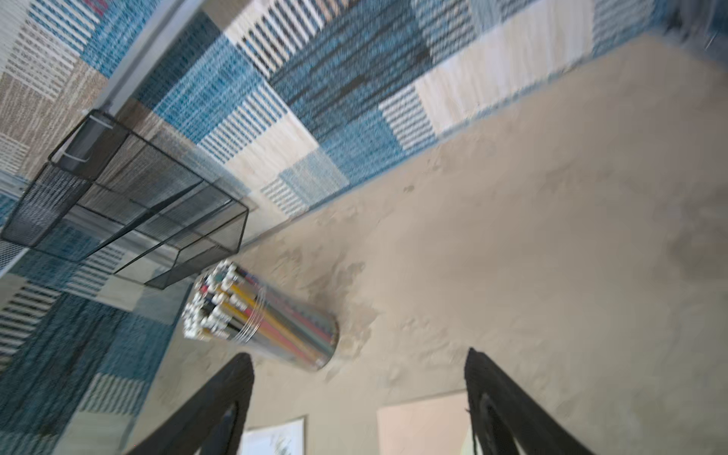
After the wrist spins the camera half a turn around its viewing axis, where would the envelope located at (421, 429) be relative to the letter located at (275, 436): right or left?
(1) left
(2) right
1
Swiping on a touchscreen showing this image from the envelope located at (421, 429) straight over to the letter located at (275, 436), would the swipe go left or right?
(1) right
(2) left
2
